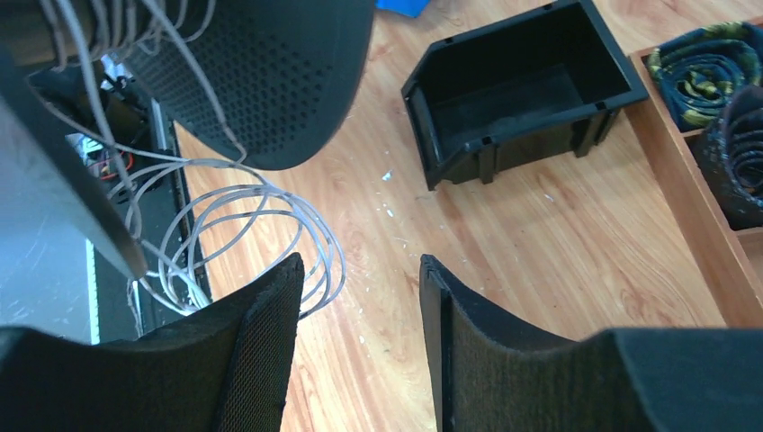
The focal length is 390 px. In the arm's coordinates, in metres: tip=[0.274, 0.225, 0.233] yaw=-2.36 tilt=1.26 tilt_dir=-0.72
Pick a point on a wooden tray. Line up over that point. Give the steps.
Wooden tray: pixel (727, 249)
Where the gripper would land: (425, 325)
Offset right in the image ≈ 0.223 m
Offset up in the image ≈ 0.041 m
Image right, in the arm's axes = (cos(yaw), sin(yaw)) = (cos(-2.36), sin(-2.36)) = (-0.710, -0.704)
Image up, in the arm's axes = (-sin(yaw), cos(yaw)) = (0.704, -0.710)
Move = offset right · image right + offset up · image up = 0.223 · (-0.710, -0.704) + 0.041 · (0.704, -0.710) = (-0.129, -0.186) m
New position = tip + move = (0.274, 0.225) + (-0.129, -0.186) = (0.145, 0.039) m
Distance to move = √((-0.129)² + (-0.186)²) = 0.226 m
Lined up before the move (within 0.02 m)? 0.226 ≥ 0.02, so no
